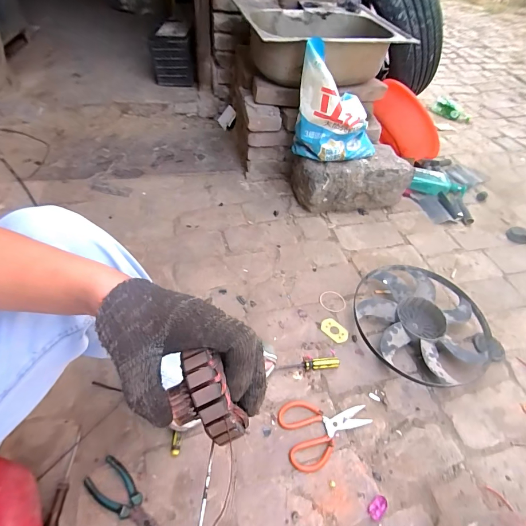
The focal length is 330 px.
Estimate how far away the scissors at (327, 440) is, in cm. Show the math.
Edges: (277, 422), (371, 422)
True size across the line of sight ≈ 20.1 cm
Apparent size = 371 − 277 = 94 px
Depth = focal length × true size ÷ apparent size = 330 × 20.1 ÷ 94 = 70.6 cm
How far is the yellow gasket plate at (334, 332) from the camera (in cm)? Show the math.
Edges: (322, 320), (346, 340)
True size across the line of sight ≈ 8.2 cm
Apparent size = √((346 − 322)² + (340 − 320)²) = 31 px
Depth = focal length × true size ÷ apparent size = 330 × 8.2 ÷ 31 = 87.3 cm
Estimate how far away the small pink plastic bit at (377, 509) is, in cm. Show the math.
Edges: (384, 496), (370, 518)
True size across the line of sight ≈ 4.9 cm
Apparent size = √((384 − 370)² + (518 − 496)²) = 26 px
Depth = focal length × true size ÷ apparent size = 330 × 4.9 ÷ 26 = 62.2 cm
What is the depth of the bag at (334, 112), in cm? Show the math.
Edges: (322, 39), (322, 162)
True size across the line of sight ≈ 37.6 cm
Apparent size = 162 − 39 = 123 px
Depth = focal length × true size ÷ apparent size = 330 × 37.6 ÷ 123 = 100.9 cm
